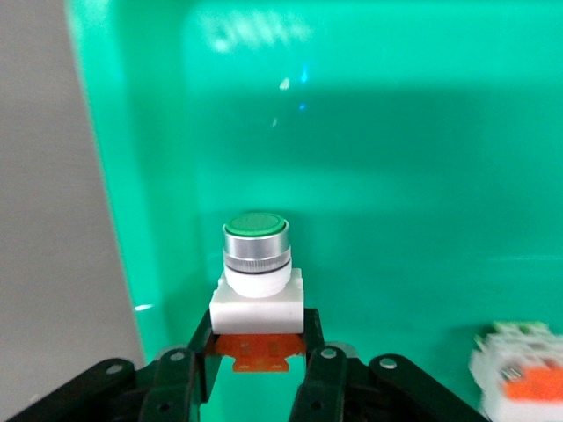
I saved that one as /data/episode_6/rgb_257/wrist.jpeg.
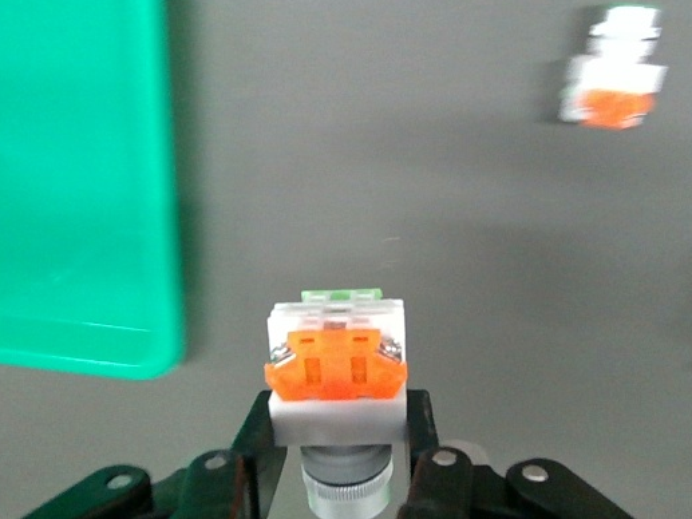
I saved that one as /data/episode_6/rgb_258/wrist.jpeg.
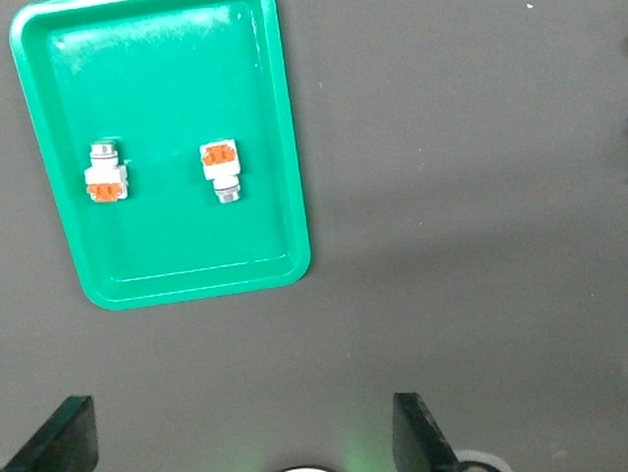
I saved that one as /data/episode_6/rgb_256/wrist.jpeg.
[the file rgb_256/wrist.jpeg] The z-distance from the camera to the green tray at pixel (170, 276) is 593 millimetres.
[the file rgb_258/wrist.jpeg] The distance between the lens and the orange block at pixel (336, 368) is 139 millimetres.
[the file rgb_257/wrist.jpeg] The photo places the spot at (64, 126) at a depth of 148 millimetres.
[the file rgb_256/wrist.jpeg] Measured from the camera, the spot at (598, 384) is 702 millimetres away.
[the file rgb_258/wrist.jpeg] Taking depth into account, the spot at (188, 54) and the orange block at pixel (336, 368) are 243 millimetres apart.
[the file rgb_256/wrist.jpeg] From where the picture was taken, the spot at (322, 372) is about 659 millimetres away.
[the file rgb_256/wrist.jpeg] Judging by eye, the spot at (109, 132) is 539 millimetres from the camera.
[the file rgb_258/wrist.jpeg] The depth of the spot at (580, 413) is 406 millimetres.
